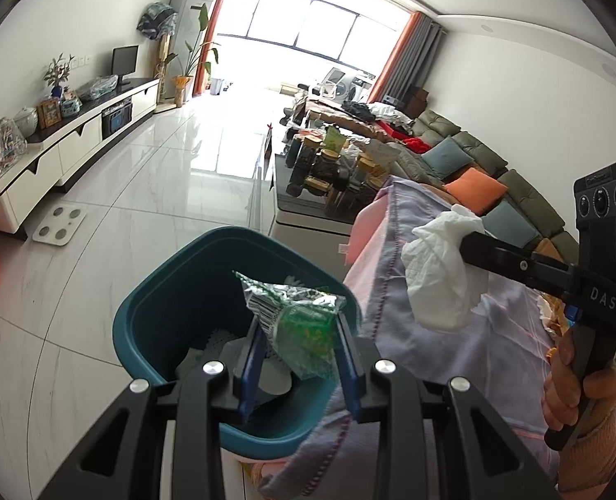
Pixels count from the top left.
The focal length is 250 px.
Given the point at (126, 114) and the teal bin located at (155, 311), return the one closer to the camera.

The teal bin located at (155, 311) sits closer.

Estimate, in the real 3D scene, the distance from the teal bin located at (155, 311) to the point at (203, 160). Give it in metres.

1.686m or so.

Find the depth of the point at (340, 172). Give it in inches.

Approximately 40.3in.

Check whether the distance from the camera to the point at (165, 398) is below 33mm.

no

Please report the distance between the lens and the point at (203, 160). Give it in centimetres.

Roughly 161.9cm.

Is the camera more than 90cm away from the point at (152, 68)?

yes

